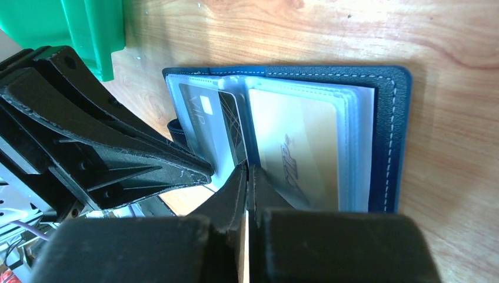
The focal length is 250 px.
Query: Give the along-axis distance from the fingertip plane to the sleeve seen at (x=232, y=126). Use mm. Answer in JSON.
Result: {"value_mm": 14}
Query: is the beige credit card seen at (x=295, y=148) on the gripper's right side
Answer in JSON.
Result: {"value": true}
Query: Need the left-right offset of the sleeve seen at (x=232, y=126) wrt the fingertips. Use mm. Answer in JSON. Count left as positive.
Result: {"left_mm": 2}
